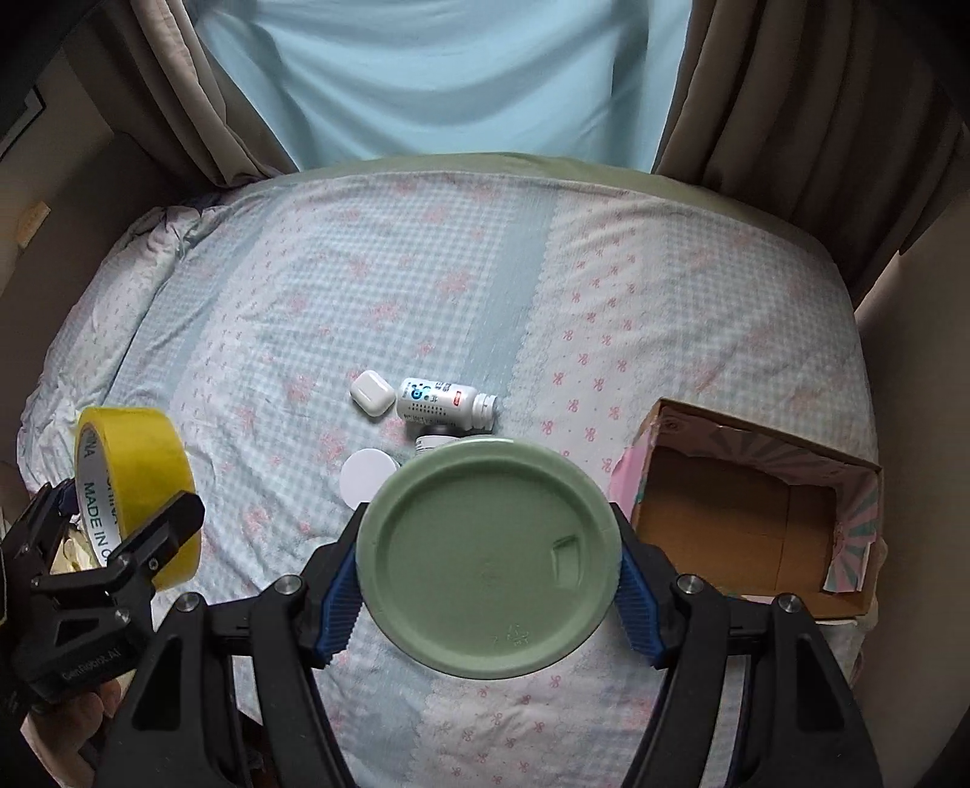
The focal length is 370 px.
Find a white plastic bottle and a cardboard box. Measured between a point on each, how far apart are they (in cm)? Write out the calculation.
White plastic bottle: pixel (422, 400), depth: about 39.6 cm
Cardboard box: pixel (749, 507), depth: about 33.3 cm
Difference across the image: about 38.4 cm
Depth difference = 39.6 - 33.3 = 6.3 cm
Total distance = sqrt(difference across the image^2 + depth difference^2) = sqrt(38.4^2 + 6.3^2) = 38.9 cm
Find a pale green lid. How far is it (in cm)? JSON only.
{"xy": [490, 545], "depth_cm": 8.5}
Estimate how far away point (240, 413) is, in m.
0.471
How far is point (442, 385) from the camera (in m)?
0.406
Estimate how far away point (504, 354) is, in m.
0.450
